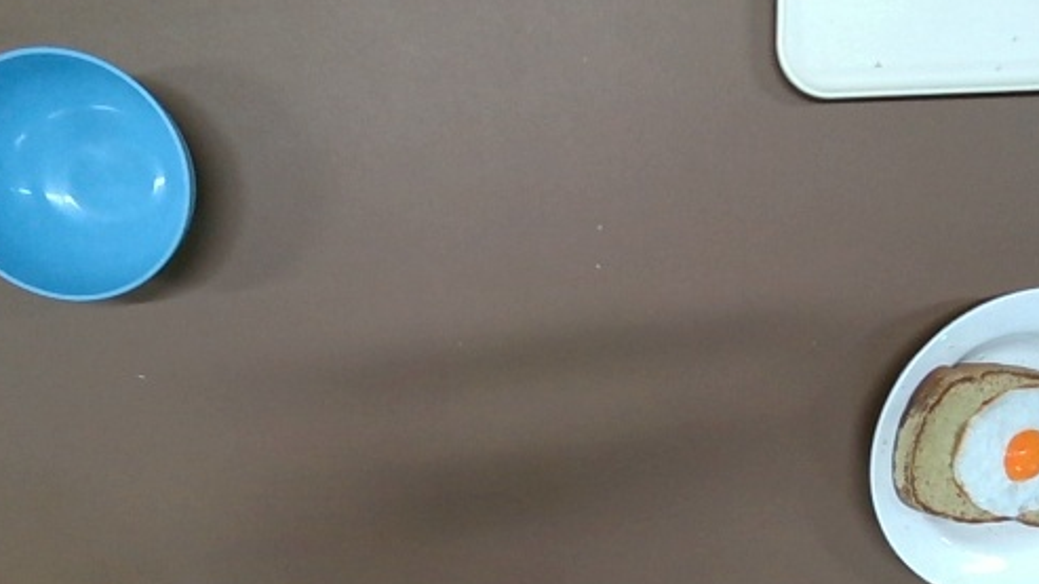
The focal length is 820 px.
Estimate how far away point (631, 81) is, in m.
0.500
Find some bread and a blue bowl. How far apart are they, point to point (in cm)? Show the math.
Bread: at (953, 393), depth ≈ 52.4 cm
Blue bowl: at (64, 165), depth ≈ 48.0 cm
Difference in the image plane ≈ 56.4 cm
Depth difference = 52.4 - 48.0 = 4.4 cm
Straight-line distance = √(difference in the image plane² + depth difference²) = √(56.4² + 4.4²) = 56.6 cm
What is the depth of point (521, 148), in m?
0.505
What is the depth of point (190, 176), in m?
0.457
